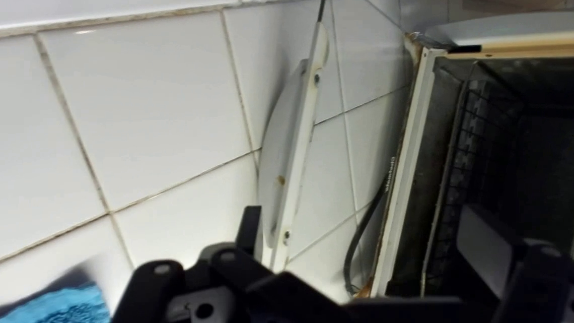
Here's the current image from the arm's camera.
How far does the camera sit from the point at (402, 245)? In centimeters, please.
42.2 centimeters.
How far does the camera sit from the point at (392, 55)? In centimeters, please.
39.1 centimeters.
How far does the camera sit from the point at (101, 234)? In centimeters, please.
22.2 centimeters.
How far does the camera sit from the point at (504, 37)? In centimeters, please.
33.3 centimeters.
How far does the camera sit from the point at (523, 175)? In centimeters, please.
50.0 centimeters.
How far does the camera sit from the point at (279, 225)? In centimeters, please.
26.8 centimeters.
